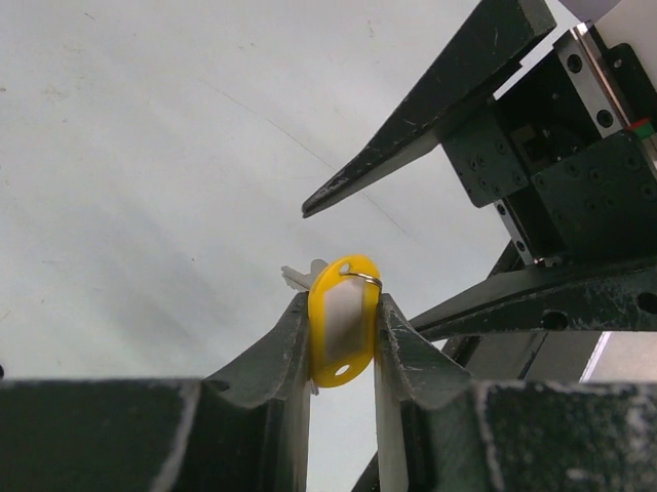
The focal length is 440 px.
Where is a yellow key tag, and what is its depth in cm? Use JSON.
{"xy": [346, 287], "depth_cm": 11.8}
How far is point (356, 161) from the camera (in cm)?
18.1
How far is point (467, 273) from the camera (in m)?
0.467
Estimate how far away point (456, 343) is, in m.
0.446
